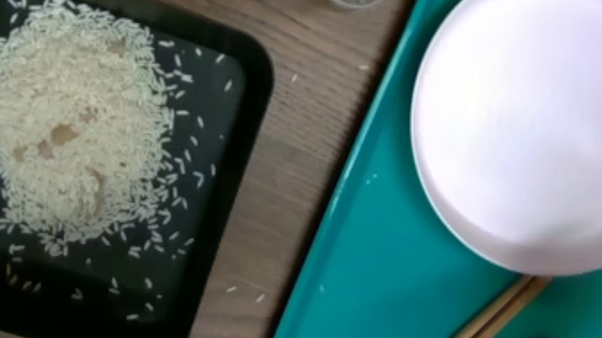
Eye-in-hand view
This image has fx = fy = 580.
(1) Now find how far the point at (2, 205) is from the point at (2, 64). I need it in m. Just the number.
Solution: 0.079
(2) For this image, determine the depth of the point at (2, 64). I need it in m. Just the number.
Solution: 0.302
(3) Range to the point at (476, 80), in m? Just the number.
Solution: 0.355
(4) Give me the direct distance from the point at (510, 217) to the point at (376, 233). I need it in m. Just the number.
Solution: 0.083
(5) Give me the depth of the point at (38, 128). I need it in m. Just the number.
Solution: 0.304
